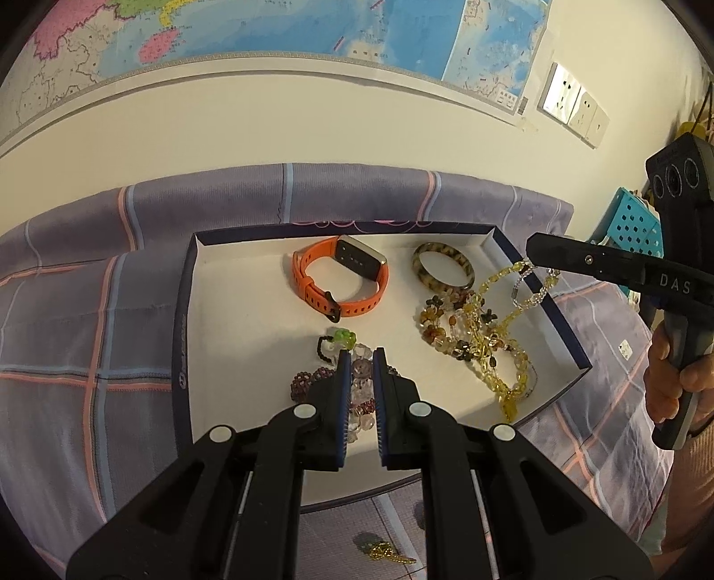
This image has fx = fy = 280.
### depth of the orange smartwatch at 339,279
211 mm

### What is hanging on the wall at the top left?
A colourful map

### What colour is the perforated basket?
The perforated basket is turquoise blue.

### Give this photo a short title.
Gripper Over a Box of Jewellery

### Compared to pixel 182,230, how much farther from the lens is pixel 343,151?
36 mm

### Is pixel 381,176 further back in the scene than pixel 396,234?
Yes

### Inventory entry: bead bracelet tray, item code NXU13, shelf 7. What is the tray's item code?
The tray's item code is NXU13.

